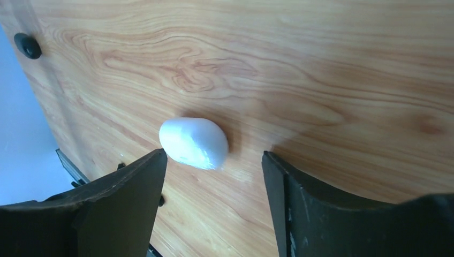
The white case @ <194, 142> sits 18 mm from the gripper's fingertips.
